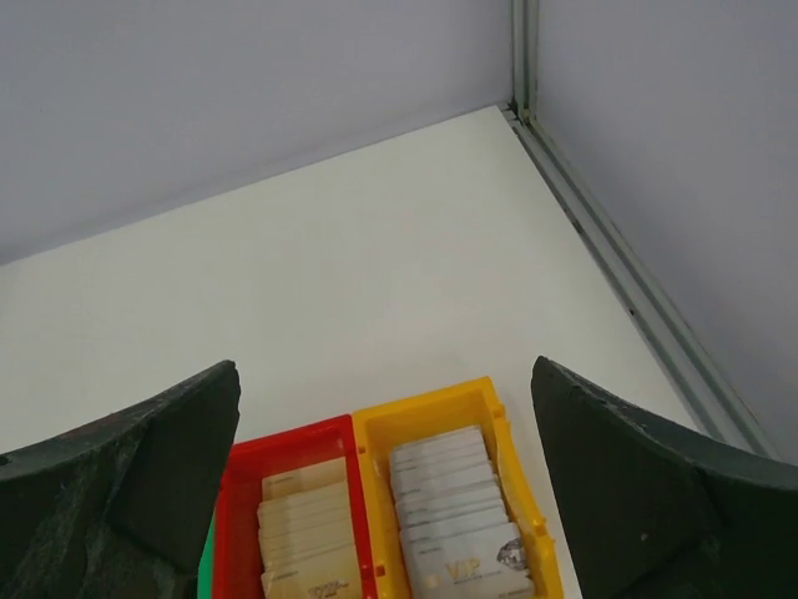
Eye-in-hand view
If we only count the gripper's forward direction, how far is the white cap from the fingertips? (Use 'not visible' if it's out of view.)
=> not visible
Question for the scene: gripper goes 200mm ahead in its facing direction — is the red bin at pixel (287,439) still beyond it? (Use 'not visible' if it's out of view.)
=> Nope
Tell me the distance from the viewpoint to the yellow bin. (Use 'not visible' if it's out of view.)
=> 402mm
